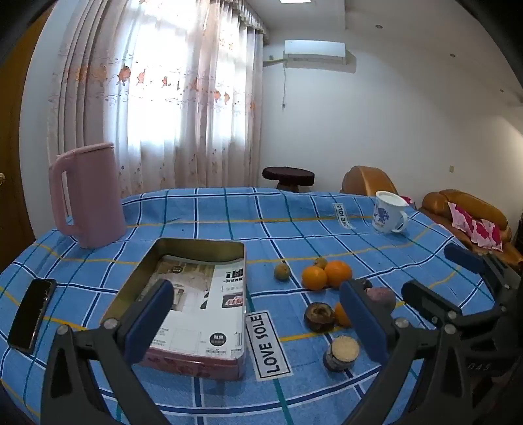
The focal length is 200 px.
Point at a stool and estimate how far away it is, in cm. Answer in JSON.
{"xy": [289, 177], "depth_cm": 208.6}
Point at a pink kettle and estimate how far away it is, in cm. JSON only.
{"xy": [97, 211], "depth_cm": 31.3}
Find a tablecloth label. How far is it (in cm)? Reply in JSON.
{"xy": [267, 354], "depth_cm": 17.9}
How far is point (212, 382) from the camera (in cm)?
14.5
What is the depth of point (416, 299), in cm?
9.7
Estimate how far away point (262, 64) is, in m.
1.965
